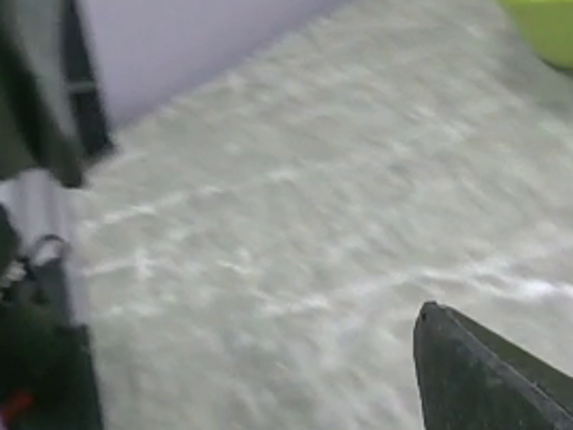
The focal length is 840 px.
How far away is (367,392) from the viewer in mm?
461

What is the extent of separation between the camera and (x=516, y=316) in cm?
46.0

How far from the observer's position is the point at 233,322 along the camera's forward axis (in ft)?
1.762

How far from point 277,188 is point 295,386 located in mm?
180

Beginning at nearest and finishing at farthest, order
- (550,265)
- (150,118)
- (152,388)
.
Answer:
(550,265), (152,388), (150,118)

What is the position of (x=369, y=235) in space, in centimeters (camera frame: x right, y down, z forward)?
(5.2, 1.3, 54.8)

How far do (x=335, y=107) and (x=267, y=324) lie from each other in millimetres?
213

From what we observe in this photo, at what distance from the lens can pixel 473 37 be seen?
2.163 feet

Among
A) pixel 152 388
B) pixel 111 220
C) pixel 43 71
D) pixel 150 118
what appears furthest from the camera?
pixel 150 118

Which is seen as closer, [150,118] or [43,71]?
[43,71]

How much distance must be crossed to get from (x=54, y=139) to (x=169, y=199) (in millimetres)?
467

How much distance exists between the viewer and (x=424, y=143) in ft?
1.939

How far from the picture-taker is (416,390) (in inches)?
17.72

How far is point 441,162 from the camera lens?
57.1cm

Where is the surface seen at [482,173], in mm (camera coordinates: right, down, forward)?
(123, -26, 548)

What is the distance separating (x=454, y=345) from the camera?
5.11 inches

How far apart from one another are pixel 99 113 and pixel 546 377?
192 millimetres

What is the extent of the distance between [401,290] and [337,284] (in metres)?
0.043

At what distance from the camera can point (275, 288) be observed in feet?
1.792

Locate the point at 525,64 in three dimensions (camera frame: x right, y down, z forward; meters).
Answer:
(0.167, -0.106, 0.610)

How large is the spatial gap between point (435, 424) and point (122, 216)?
0.559 meters

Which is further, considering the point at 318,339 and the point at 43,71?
the point at 318,339
